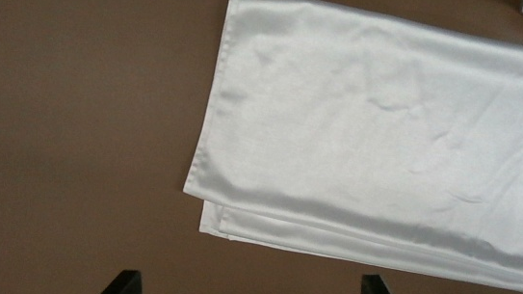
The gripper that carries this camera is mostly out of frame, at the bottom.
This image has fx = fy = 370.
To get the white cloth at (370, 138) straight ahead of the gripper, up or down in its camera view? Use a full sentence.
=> In the camera picture, the vertical way to aim at the white cloth at (370, 138) is up.
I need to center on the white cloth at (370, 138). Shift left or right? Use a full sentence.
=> In this image, the white cloth at (370, 138) sits on the gripper's right.
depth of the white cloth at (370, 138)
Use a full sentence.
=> From the viewpoint of this photo, the white cloth at (370, 138) is 54.9 cm away.
